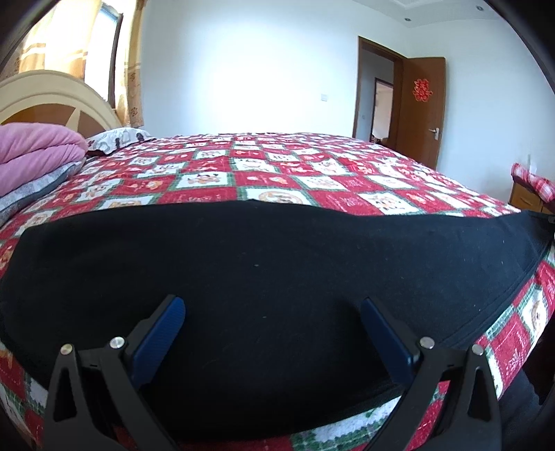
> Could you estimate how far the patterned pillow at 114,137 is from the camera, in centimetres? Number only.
73.5
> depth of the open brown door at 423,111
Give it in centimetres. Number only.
181.0
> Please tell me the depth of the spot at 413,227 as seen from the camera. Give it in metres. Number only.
0.181
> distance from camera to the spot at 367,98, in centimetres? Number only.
336.8
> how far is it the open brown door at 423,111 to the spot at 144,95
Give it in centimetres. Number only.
329.1
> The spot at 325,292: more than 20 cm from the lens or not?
No
